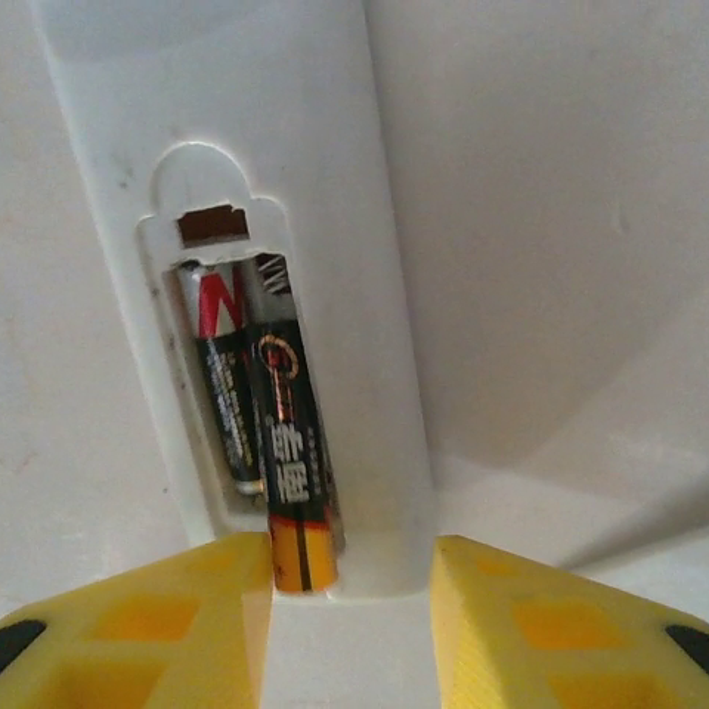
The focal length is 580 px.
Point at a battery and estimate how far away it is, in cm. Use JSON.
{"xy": [214, 291], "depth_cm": 9.2}
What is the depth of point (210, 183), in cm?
8.5
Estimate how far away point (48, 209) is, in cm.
11.7
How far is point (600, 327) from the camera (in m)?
0.10
